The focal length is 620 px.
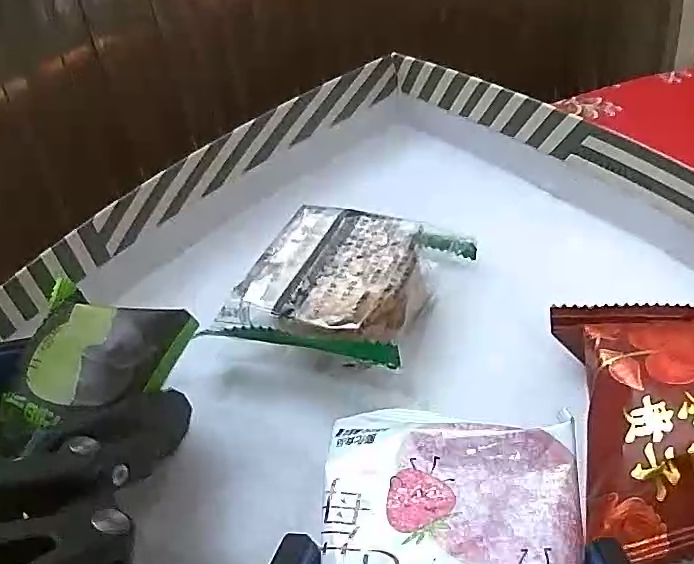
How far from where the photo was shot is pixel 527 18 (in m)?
0.51

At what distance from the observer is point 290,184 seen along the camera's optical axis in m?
0.25

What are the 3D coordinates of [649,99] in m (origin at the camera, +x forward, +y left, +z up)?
(0.282, -0.149, 0.101)

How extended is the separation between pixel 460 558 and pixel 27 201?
409mm

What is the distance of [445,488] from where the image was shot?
11.1 centimetres

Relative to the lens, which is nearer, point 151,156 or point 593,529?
point 593,529

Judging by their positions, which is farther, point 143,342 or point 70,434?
point 143,342

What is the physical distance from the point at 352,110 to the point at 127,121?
22.4cm

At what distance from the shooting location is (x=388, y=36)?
0.47 metres

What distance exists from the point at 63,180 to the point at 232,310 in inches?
11.77

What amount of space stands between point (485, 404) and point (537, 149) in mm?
108

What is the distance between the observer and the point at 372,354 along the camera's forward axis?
6.32 inches

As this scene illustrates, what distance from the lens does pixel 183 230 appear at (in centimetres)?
23.3

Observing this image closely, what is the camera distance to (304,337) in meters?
0.17

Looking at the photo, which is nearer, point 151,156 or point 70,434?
point 70,434

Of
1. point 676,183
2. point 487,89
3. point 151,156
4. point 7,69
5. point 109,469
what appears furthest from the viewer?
point 151,156

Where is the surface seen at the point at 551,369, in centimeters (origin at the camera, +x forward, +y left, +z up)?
(16.7, -5.8, -2.4)

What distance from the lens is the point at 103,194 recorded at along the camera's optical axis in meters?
0.43

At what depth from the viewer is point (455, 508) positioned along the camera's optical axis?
107 millimetres

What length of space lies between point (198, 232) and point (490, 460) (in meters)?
0.16

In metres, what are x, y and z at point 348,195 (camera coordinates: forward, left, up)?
(0.243, 0.000, 0.034)

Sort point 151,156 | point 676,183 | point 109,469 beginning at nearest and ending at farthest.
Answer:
point 109,469, point 676,183, point 151,156

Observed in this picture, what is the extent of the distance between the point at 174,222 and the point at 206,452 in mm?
98
